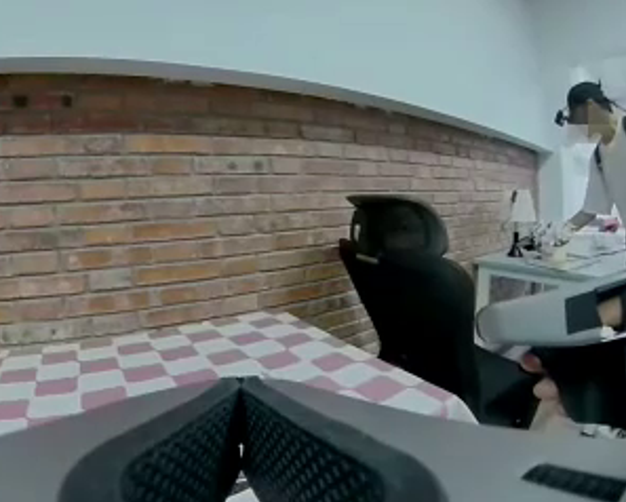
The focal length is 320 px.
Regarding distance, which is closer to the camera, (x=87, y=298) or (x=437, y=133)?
(x=87, y=298)

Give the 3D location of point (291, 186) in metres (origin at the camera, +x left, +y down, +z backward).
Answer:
(0.064, -0.205, -1.005)

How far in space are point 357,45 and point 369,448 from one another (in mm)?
1156

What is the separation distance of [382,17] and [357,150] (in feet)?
1.70

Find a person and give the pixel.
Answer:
[599,157]

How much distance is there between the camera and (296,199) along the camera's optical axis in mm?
1019

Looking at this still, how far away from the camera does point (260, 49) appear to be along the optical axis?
29.31 inches

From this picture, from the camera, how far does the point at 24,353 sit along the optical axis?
550 mm

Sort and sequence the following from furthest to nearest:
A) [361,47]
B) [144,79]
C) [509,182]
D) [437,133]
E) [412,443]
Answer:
[509,182]
[437,133]
[361,47]
[144,79]
[412,443]

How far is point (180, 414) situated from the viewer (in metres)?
0.08

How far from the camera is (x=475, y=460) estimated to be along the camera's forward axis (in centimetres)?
6.5

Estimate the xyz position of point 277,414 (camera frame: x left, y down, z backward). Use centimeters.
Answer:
(0.9, 4.7, -8.8)

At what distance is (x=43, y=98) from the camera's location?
0.54 metres

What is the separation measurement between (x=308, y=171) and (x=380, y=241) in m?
0.35

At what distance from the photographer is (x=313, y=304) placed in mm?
1101

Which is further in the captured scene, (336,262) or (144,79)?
(336,262)

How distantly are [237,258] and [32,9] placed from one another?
2.726 feet

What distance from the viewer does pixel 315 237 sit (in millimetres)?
1079
